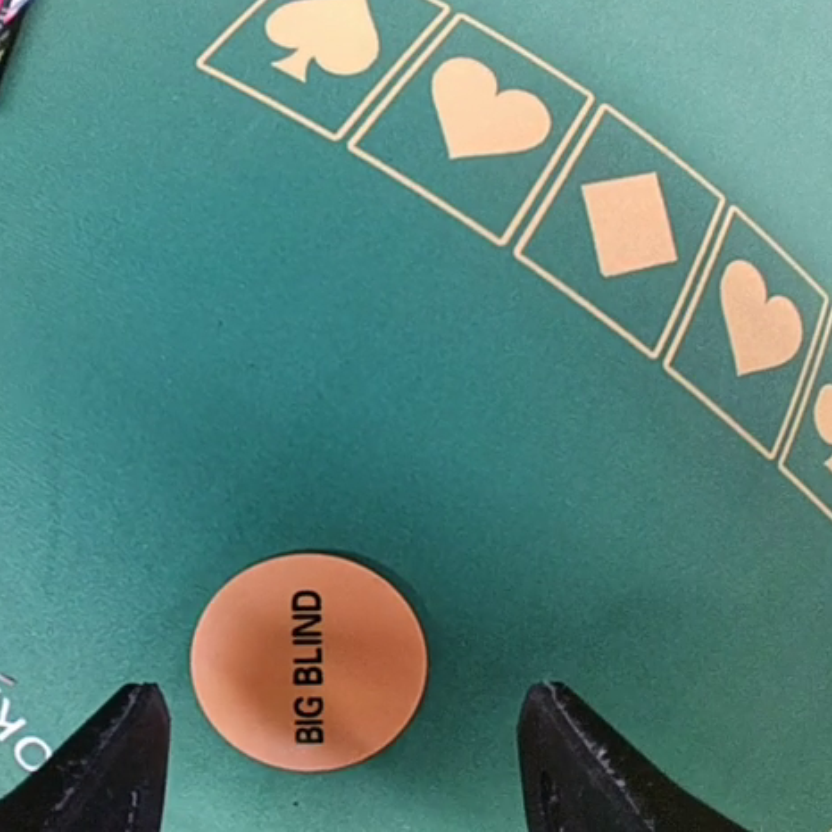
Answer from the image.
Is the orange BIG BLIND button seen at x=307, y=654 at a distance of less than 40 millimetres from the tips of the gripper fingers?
yep
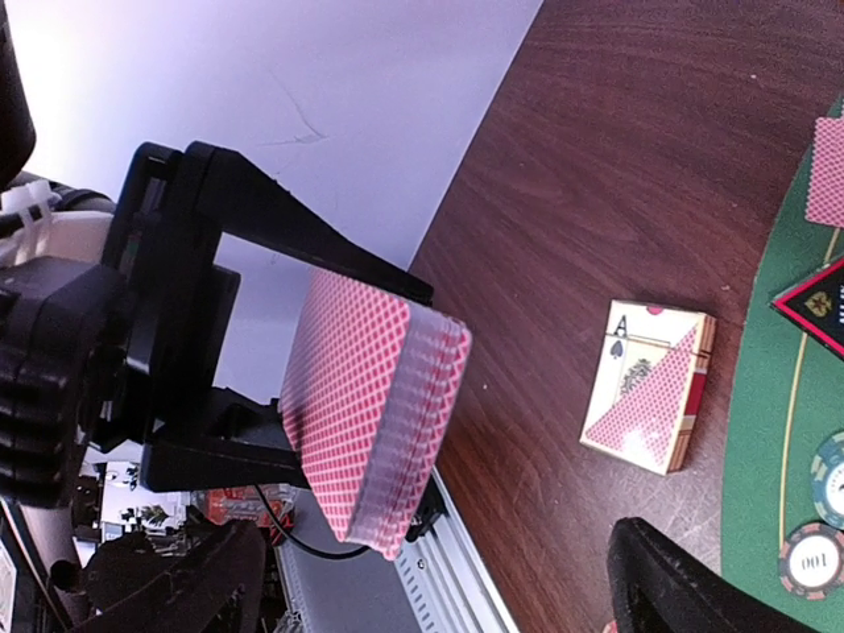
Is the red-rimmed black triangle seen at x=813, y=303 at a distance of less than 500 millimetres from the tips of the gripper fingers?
yep
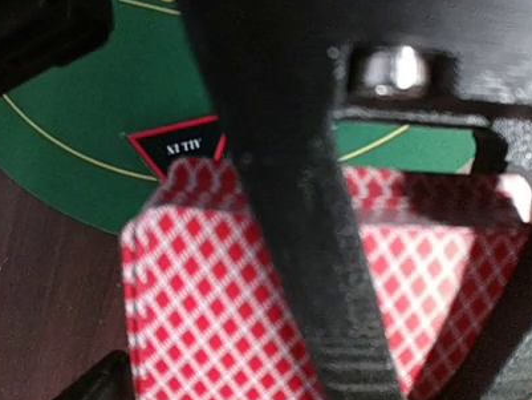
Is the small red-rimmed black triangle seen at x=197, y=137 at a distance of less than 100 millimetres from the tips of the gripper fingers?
nope
